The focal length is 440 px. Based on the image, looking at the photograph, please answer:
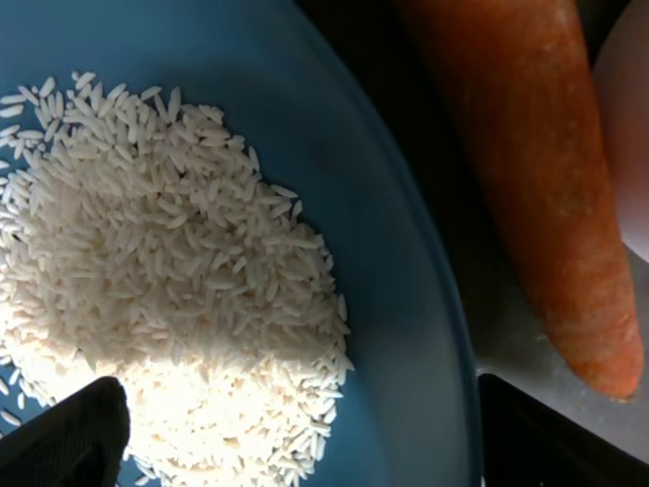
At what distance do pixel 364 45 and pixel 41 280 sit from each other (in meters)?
0.101

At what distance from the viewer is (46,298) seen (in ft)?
0.370

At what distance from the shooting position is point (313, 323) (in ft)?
0.346

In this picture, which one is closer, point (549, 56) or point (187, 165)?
point (549, 56)

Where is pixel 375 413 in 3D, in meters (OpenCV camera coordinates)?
(0.012, 0.040, 0.103)

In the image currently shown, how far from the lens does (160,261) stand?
0.105 metres

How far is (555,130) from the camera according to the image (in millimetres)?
78

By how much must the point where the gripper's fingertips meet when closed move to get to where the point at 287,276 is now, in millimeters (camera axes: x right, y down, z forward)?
(-1, -26, 8)

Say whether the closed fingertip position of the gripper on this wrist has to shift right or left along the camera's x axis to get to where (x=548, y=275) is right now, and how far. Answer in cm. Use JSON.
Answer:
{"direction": "right", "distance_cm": 5.1}

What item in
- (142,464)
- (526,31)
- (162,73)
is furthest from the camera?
(142,464)

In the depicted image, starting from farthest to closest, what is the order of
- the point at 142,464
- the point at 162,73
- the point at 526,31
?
the point at 142,464 → the point at 162,73 → the point at 526,31

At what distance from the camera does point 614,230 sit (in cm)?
8.6

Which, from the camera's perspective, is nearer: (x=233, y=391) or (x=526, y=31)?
(x=526, y=31)

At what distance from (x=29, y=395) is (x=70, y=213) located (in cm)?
6.0

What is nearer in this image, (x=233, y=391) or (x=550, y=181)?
(x=550, y=181)

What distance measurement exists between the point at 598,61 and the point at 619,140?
0.068ft

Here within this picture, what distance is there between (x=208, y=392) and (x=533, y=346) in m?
0.083

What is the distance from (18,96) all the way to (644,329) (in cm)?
16.3

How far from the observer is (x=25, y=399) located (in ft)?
0.406

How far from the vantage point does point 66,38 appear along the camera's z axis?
0.099 m

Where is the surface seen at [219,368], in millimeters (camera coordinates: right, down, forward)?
(-27, 32, 110)

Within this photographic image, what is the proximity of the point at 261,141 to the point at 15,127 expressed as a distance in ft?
0.216

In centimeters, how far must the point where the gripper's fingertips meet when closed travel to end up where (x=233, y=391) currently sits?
2.5

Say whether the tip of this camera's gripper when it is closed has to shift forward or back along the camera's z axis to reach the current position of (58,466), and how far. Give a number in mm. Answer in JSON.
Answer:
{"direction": "back", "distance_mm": 29}

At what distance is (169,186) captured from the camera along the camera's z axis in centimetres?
10.4

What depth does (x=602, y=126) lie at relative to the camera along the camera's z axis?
0.286 feet

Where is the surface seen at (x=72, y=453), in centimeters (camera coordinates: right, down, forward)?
(-4.2, 3.5, 7.0)
